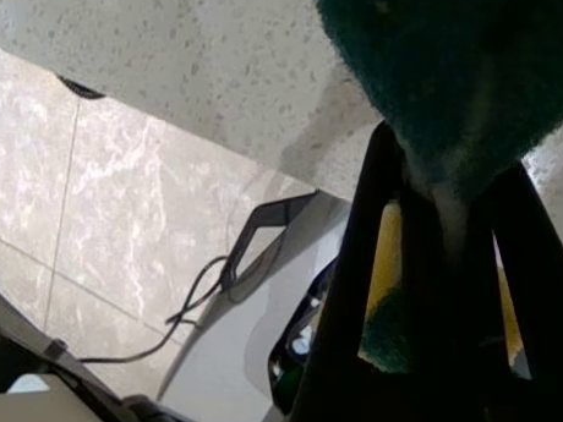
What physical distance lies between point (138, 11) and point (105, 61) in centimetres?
2.9

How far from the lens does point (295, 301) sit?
1.09 metres

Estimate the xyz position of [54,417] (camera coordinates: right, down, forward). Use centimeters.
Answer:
(-11.4, 10.5, 42.4)

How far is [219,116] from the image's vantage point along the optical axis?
0.32m

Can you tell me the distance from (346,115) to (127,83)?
0.346 ft

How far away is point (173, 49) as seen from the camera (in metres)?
0.33

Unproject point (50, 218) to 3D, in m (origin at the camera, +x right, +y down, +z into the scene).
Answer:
(-0.447, 0.012, 1.617)

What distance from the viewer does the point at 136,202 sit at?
4.887ft

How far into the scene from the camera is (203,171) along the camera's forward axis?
4.586ft

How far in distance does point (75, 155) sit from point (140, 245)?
21.8 centimetres

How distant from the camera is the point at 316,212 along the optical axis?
1043 millimetres

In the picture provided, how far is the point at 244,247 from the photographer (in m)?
1.12

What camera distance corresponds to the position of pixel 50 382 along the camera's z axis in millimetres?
459

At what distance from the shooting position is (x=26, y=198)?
5.381ft

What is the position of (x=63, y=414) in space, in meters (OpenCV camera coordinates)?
(-0.112, 0.106, 0.434)
